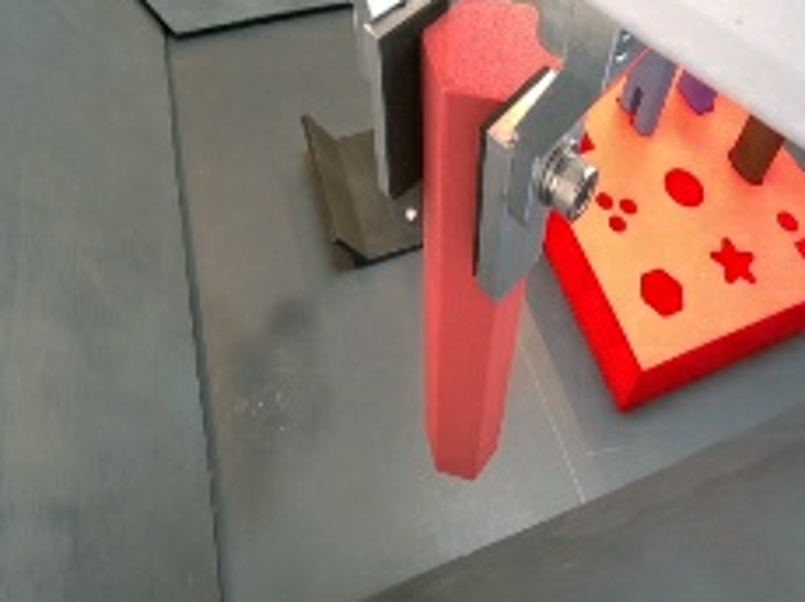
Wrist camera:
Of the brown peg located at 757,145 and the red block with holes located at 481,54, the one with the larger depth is the brown peg.
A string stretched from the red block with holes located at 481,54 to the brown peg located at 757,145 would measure forty-three centimetres.
